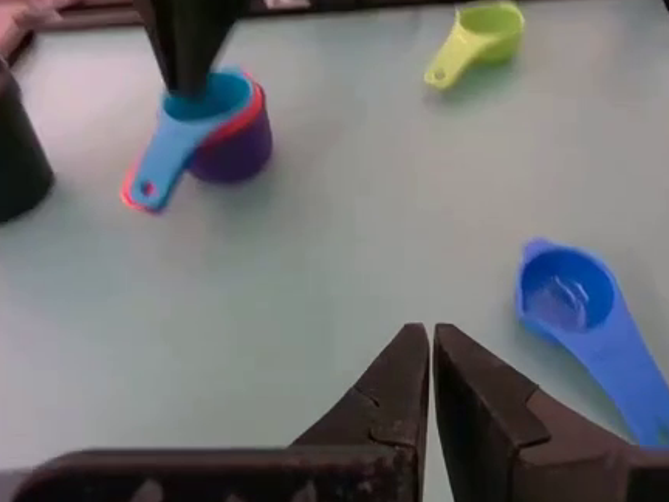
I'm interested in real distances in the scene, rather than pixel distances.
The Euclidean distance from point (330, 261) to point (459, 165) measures 138 mm.
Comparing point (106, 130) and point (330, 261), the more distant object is point (106, 130).
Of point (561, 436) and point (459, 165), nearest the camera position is point (561, 436).
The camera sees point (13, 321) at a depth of 361 mm.
